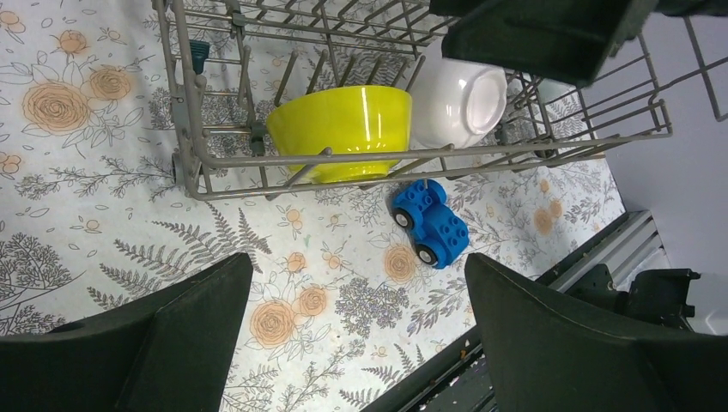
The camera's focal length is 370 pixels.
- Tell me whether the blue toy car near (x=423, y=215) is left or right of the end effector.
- right
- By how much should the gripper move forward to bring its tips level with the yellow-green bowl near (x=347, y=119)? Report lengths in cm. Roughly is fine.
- approx. 11 centimetres
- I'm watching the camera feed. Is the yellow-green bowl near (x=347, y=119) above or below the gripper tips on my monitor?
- above
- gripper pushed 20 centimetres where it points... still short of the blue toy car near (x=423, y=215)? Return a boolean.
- false
